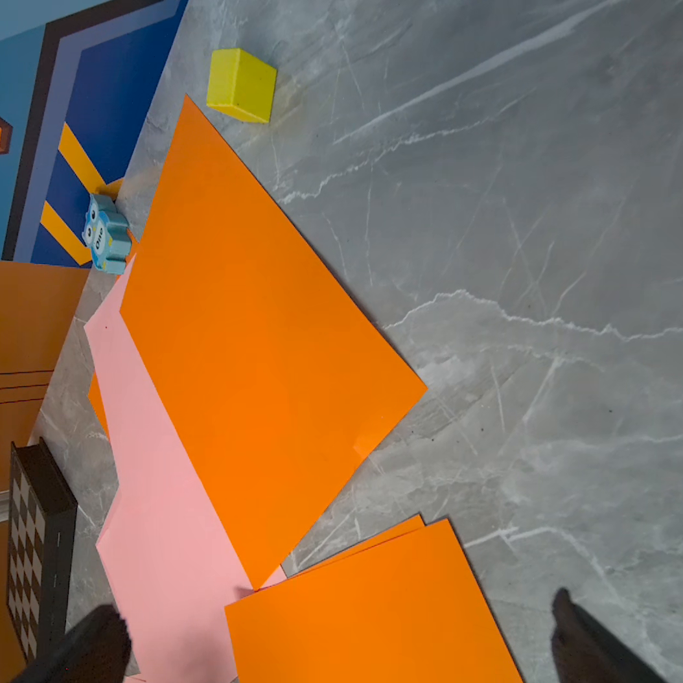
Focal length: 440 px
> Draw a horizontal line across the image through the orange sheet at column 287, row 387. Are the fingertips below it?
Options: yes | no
yes
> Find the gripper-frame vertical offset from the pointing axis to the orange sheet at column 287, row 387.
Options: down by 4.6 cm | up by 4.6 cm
down by 4.6 cm
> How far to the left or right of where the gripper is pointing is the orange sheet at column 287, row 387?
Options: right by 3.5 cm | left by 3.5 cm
left by 3.5 cm
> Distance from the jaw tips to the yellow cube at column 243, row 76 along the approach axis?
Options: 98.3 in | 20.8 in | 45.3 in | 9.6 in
9.6 in
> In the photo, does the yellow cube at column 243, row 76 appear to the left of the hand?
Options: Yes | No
Yes
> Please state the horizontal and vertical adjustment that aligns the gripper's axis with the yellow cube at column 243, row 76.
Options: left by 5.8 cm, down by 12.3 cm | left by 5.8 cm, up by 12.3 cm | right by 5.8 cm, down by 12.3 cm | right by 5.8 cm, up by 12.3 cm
left by 5.8 cm, up by 12.3 cm
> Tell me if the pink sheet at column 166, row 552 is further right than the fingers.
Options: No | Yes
No
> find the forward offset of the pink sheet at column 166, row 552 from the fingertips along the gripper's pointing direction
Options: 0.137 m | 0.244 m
0.244 m
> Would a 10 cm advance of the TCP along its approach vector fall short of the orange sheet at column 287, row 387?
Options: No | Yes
Yes
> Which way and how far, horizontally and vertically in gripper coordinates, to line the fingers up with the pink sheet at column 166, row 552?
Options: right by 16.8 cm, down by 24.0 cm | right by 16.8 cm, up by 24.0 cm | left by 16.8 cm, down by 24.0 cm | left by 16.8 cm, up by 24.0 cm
left by 16.8 cm, down by 24.0 cm
